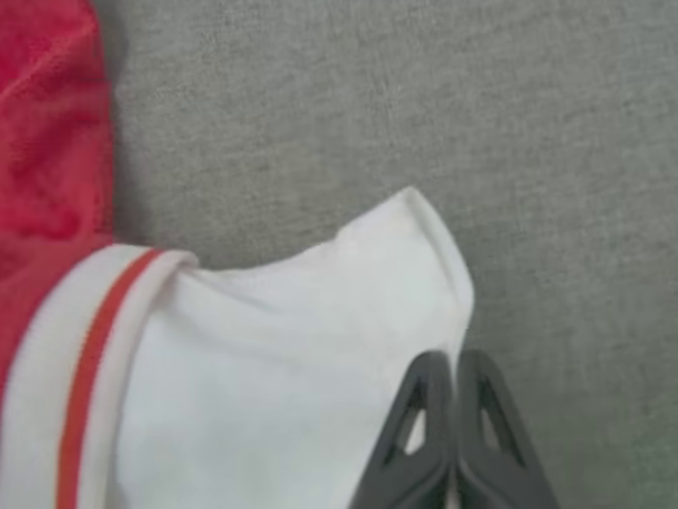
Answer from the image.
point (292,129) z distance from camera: 7 in
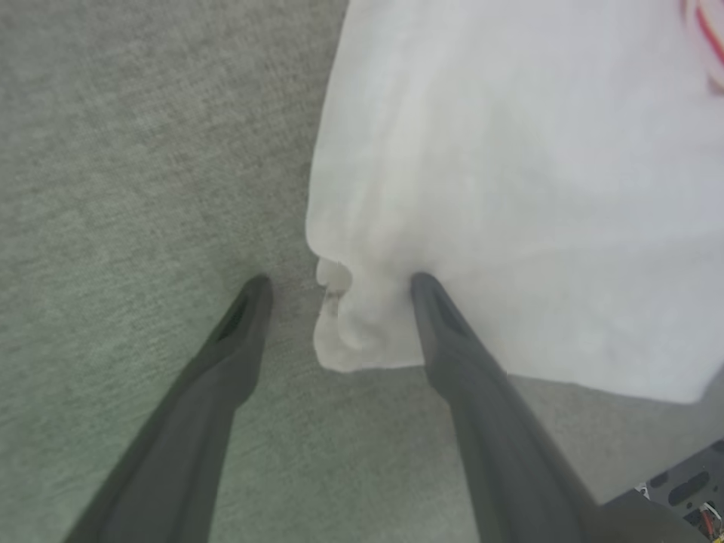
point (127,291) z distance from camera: 3 in
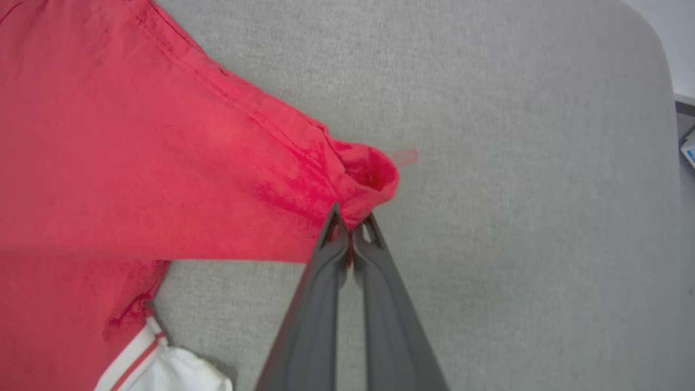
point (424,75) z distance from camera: 8 in
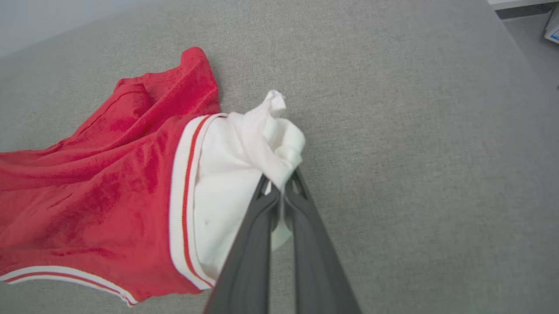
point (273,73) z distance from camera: 9 in
